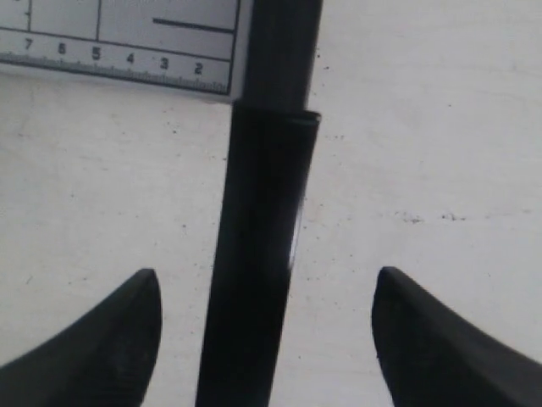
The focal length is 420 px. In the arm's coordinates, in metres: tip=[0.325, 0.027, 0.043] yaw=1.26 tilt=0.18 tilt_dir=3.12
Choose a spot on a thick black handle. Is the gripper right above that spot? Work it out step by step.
Thick black handle: pixel (272, 144)
Going straight down, the gripper lands at: (272, 239)
Error right in the picture ≈ 0.000 m
Error up in the picture ≈ 0.046 m
Picture right, in the arm's axes = (cos(yaw), sin(yaw)) = (cos(1.26), sin(1.26)) = (0.306, 0.952)
Picture up, in the arm's axes = (-sin(yaw), cos(yaw)) = (-0.952, 0.306)
Move = error right · picture right + error up · picture up = 0.000 · (0.306, 0.952) + 0.046 · (-0.952, 0.306) = (-0.044, 0.014) m
Target = tip + move = (0.325, 0.027) + (-0.044, 0.014) = (0.281, 0.041) m
Length of the move = √((-0.044)² + 0.014²) = 0.046 m
Lined up (within 0.02 m)? 0.046 ≥ 0.02, so no
